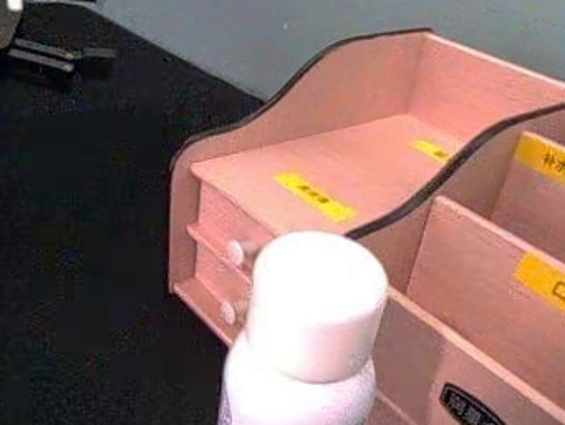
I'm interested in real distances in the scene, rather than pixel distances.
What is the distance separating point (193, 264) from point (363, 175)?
0.109 meters

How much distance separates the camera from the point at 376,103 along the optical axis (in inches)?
16.55

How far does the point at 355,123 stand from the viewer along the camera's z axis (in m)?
0.415

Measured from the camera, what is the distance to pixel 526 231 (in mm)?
336

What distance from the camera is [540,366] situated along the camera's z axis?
0.908ft

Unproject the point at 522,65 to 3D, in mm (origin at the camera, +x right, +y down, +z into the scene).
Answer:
(163, -100, 462)

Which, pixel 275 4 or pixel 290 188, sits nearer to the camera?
pixel 290 188

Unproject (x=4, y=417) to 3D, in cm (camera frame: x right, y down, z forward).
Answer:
(-12.8, 9.4, 28.6)

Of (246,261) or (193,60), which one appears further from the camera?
(193,60)

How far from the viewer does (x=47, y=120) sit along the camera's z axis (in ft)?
1.842

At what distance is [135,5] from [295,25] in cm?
27.4

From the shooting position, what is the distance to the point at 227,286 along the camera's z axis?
0.352 metres

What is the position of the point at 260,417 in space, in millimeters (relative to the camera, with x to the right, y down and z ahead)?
(-6, 55, 172)

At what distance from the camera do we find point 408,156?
38.6cm

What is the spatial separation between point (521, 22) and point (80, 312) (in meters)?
0.342

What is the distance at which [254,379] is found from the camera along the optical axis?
172mm

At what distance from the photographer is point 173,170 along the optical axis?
0.338 meters

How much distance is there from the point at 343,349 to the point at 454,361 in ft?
0.298

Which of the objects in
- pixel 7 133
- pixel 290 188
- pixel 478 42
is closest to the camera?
pixel 290 188

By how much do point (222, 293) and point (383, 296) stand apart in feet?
0.656

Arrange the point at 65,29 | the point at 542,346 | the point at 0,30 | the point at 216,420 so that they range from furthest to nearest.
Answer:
the point at 65,29 → the point at 0,30 → the point at 216,420 → the point at 542,346

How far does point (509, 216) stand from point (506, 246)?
0.070 metres

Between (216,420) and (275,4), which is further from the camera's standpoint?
(275,4)
